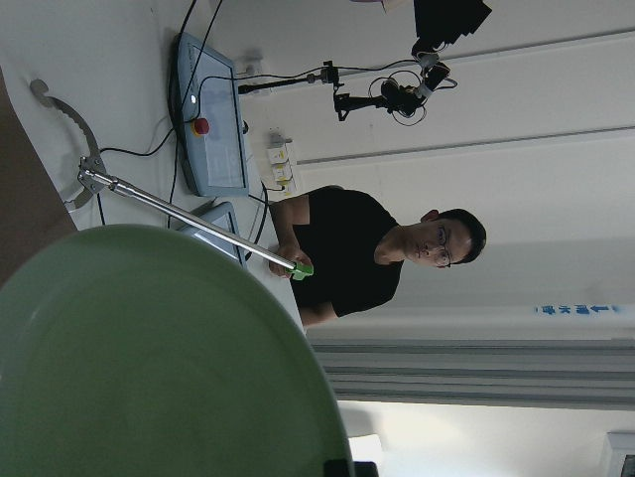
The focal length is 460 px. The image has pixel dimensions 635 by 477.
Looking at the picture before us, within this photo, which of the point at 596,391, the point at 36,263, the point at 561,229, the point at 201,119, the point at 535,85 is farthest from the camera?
the point at 561,229

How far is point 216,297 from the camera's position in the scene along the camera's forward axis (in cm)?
20.5

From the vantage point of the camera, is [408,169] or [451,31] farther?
[408,169]

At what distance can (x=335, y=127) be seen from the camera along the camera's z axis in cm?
239.5

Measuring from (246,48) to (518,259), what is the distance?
1805 mm

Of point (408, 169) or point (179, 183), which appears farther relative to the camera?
point (408, 169)

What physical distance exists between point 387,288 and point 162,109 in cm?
107.2

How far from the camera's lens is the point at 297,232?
1548 mm

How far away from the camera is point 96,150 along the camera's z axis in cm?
61.2

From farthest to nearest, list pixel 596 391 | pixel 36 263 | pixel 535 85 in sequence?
1. pixel 535 85
2. pixel 596 391
3. pixel 36 263

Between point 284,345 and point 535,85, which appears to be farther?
point 535,85

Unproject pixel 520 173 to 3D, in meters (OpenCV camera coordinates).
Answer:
(1.015, -0.340, 2.316)

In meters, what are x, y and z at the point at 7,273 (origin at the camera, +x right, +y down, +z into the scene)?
(-0.263, 0.027, 0.389)

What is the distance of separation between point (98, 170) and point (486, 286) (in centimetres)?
237.4

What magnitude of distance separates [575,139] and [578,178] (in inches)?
7.80

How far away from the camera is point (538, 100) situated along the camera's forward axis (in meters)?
2.14

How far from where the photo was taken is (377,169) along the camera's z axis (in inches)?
97.28

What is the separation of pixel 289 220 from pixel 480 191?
4.476ft

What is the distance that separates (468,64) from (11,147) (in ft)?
6.89

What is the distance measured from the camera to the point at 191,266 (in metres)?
0.20

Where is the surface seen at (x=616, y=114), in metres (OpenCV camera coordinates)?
(1.366, -0.578, 2.102)

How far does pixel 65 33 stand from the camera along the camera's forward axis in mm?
599

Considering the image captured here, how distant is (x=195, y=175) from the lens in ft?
2.73
